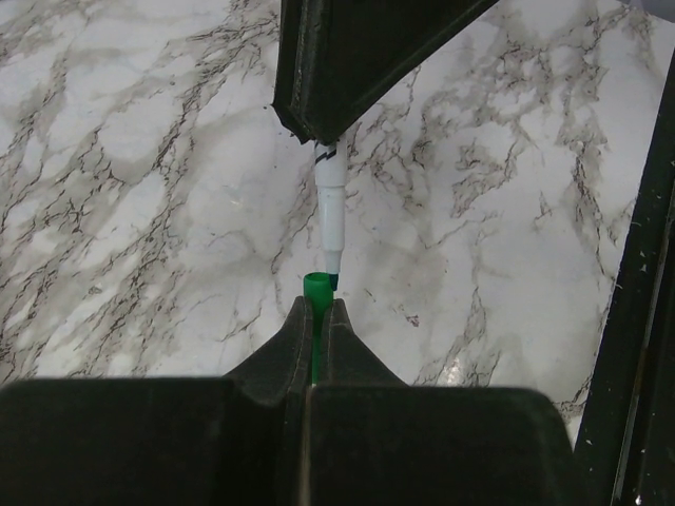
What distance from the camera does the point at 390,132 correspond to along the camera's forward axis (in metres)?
0.306

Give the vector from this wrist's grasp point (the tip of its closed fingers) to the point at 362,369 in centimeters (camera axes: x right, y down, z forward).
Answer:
(1.1, 0.4, -6.4)

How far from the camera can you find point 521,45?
1.203ft

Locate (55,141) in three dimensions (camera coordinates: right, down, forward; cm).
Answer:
(-19.0, -7.7, 27.2)

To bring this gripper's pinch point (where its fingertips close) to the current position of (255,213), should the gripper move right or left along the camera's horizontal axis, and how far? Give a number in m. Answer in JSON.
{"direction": "left", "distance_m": 0.048}

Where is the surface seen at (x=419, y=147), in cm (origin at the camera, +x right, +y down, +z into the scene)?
(5.8, -8.2, 30.3)

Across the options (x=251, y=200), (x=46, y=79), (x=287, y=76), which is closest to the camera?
(x=287, y=76)

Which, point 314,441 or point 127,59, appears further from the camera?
point 127,59

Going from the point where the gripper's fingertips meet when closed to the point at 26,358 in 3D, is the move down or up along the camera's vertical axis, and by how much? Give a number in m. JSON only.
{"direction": "down", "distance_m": 0.034}

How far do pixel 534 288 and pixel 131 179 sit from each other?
0.882 feet

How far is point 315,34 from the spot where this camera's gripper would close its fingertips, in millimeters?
88

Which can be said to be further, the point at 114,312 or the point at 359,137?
the point at 359,137

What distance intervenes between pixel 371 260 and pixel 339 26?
0.168m

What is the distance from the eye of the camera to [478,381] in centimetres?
23.4

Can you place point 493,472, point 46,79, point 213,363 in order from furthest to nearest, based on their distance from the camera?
point 46,79 → point 213,363 → point 493,472

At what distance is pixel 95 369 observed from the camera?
21.5 cm

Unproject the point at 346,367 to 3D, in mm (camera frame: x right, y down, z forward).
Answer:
(1, 23, 86)

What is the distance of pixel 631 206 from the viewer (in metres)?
0.301

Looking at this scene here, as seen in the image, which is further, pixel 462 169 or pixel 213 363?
pixel 462 169

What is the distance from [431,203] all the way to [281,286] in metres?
0.117

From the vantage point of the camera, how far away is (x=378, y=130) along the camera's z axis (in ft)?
1.004

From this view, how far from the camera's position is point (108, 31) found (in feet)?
1.054

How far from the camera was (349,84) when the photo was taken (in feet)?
0.362

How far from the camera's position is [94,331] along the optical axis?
223 mm

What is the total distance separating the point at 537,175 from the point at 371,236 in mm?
139

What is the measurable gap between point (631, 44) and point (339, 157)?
0.415m
